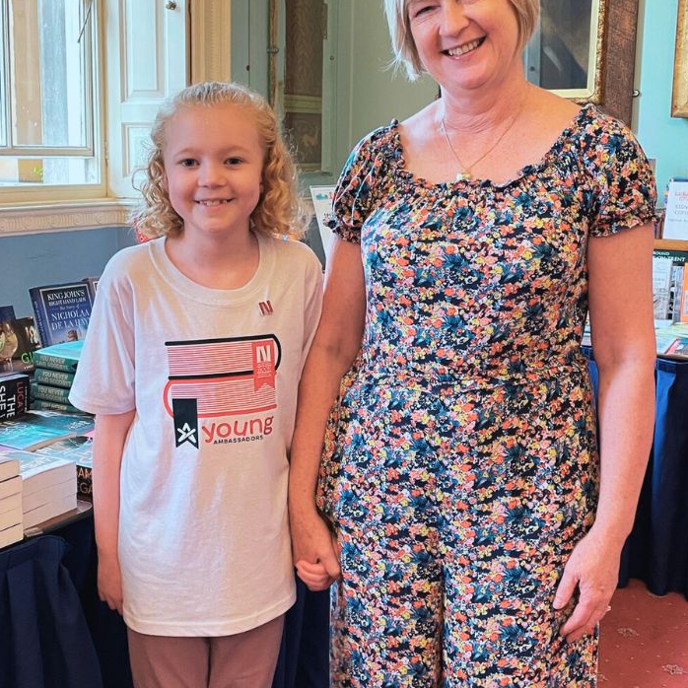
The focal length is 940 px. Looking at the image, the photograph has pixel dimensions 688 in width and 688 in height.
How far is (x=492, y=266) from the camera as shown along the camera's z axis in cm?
107

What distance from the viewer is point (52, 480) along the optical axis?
1441 mm

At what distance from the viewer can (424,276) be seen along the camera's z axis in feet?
3.63

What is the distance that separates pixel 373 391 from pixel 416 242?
20 centimetres

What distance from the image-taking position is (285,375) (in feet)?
4.36

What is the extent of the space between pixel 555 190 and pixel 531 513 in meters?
0.38

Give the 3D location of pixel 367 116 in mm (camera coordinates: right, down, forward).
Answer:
(105, -1029, 4182)

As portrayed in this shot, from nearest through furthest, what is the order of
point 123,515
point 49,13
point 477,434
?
point 477,434 < point 123,515 < point 49,13

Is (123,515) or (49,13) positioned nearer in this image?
(123,515)

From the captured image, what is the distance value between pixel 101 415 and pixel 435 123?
613 millimetres

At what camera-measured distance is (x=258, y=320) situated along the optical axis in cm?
130

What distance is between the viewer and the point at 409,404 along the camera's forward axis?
115cm

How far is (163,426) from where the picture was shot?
1274 mm

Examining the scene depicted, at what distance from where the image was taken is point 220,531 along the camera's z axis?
1.28 meters

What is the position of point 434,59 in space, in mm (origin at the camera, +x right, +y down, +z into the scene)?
(110, -347, 1125)

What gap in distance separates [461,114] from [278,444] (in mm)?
515

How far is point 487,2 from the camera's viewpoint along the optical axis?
3.49 ft

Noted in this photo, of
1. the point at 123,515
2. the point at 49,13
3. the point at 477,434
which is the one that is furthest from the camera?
the point at 49,13

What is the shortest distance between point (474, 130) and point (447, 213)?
0.41ft

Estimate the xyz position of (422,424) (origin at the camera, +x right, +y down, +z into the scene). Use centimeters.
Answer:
(9, 10, 114)

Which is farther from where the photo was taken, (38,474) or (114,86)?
(114,86)

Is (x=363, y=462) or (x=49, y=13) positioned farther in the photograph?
(x=49, y=13)

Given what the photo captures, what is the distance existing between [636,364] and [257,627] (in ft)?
2.10
